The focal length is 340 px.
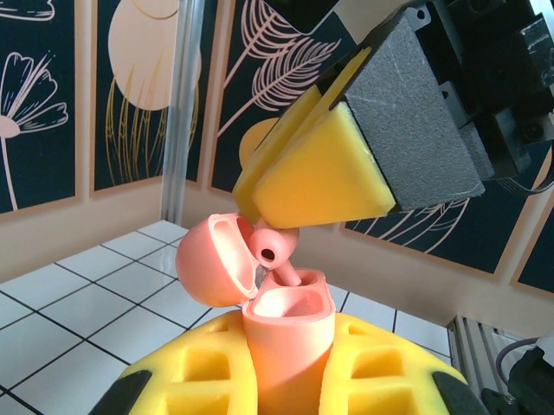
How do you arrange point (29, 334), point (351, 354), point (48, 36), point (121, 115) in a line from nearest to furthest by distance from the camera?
point (351, 354) < point (29, 334) < point (48, 36) < point (121, 115)

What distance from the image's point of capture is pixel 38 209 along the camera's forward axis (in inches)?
22.88

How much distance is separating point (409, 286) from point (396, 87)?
2.393 feet

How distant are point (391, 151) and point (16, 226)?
649mm

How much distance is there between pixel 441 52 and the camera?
11.4 centimetres

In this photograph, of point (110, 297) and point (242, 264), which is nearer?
point (242, 264)

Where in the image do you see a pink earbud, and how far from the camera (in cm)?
(273, 246), 10.1 cm

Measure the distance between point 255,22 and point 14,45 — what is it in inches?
17.52

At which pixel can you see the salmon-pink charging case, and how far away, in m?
[290,347], 0.069 m

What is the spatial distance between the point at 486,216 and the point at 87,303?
729 millimetres

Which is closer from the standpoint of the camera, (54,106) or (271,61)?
(54,106)

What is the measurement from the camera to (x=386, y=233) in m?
0.739

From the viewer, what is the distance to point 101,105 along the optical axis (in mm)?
640

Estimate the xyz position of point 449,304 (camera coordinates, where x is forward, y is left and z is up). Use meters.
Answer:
(0.723, -0.371, -0.203)

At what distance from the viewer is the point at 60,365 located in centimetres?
42.4

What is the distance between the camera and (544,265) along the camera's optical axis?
640mm

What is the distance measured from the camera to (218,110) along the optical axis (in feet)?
2.665

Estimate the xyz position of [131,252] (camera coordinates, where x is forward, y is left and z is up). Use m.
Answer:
(0.704, 0.297, -0.090)

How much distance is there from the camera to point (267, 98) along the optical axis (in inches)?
30.05
